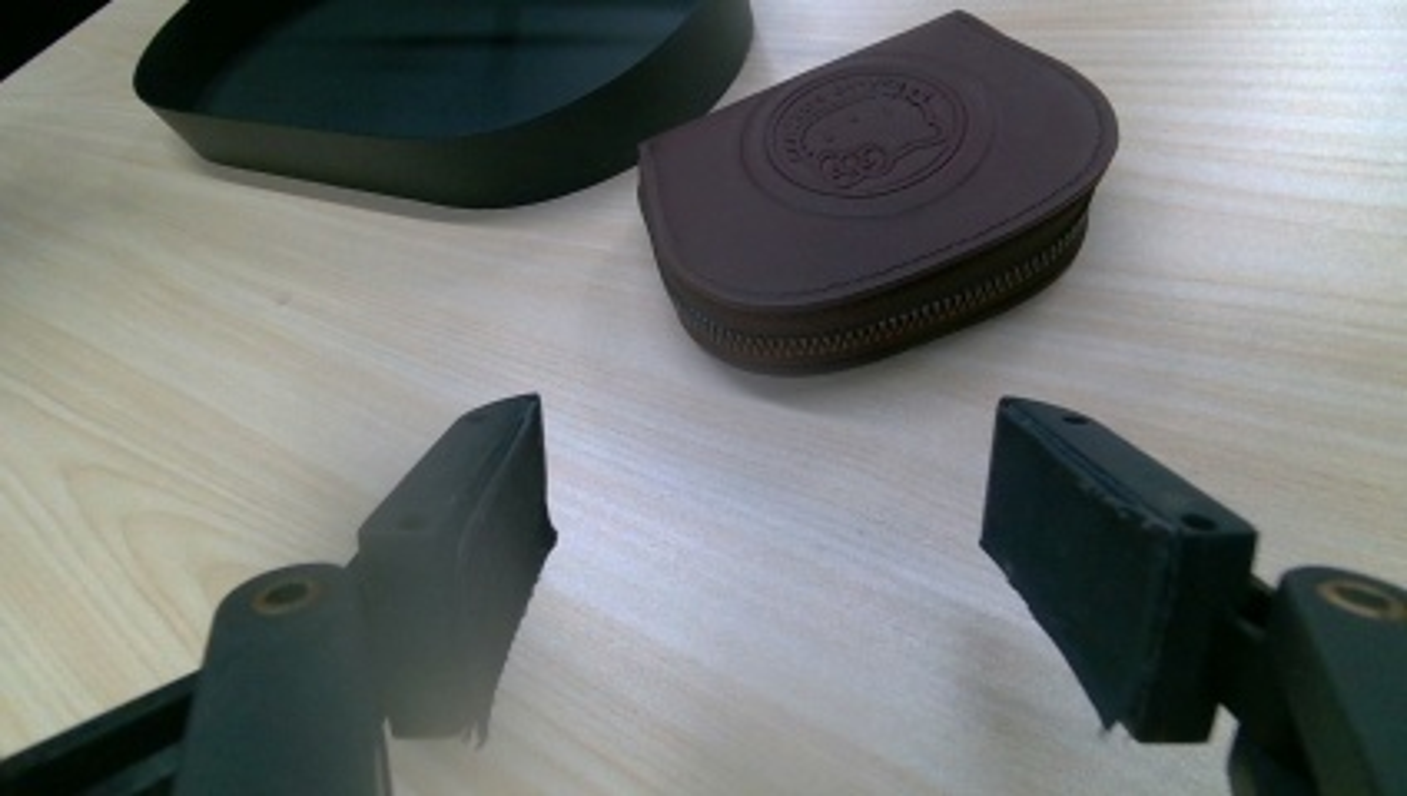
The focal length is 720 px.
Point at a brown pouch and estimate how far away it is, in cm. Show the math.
Location: (867, 203)
Endpoints: (667, 290), (1108, 107)
Size in the image = √((1108 − 667)² + (290 − 107)²) = 477 px
Real size ≈ 10.8 cm
Distance from the camera = focal length × real size ÷ size in the image = 720 × 10.8 ÷ 477 = 16.3 cm
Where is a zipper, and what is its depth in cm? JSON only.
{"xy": [917, 323], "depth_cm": 16.0}
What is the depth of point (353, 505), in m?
0.187
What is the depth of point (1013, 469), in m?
0.094
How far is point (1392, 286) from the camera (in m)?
0.148
